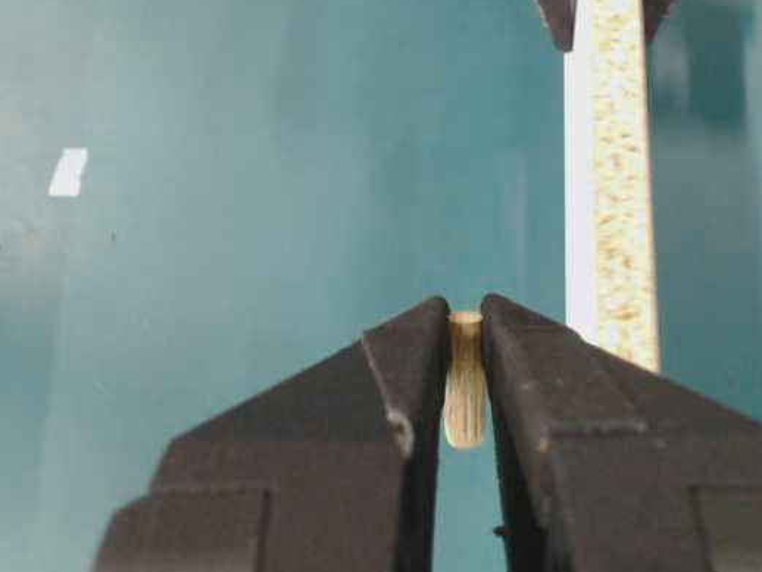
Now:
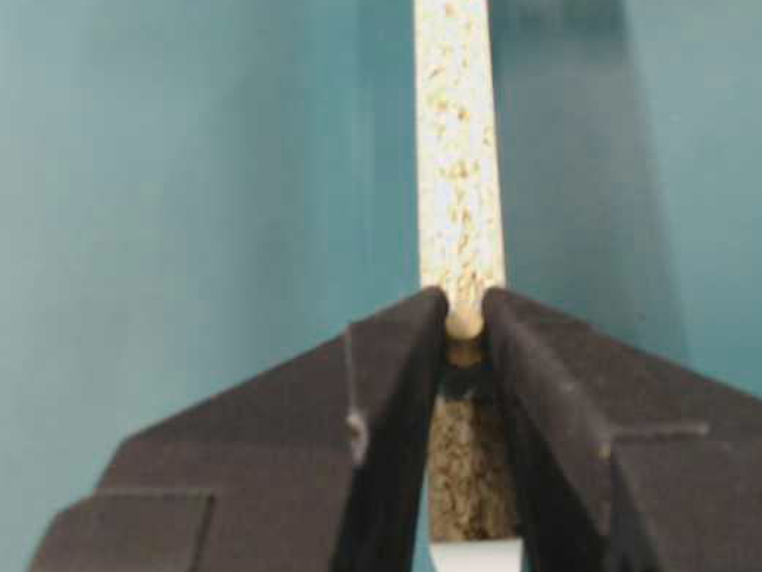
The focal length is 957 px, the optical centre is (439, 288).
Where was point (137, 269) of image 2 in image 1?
hidden
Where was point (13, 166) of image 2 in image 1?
[260, 291]
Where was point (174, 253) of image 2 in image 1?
hidden
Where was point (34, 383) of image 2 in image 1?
hidden
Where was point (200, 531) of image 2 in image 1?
on the gripper
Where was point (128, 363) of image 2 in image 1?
hidden
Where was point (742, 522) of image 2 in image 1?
on the gripper
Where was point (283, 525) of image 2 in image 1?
on the gripper
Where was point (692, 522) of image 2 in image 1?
on the gripper
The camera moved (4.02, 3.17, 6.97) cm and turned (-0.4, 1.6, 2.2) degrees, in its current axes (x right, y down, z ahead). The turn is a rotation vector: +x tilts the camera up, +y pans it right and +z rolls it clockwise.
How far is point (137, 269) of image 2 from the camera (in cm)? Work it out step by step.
Match in image 1: hidden, so can't triangulate
Depth ≈ 22.8 cm
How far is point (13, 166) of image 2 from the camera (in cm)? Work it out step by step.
Match in image 1: (260, 291)
Lens distortion: small
Without the rotation = (260, 291) rotated by (0.4, -1.6, -2.2) degrees = (232, 292)
Shift in x = 232 - 13 = 219 px
Pixels from centre = 232 - 439 = -207 px
Depth = (focal length · move right - pixels from centre · move ahead) / shift = (957 · 4.02 - (-207) · 6.97) / 219 = (3847.14 - (-1442.79)) / 219 = 5289.93 / 219 = 24.2 cm
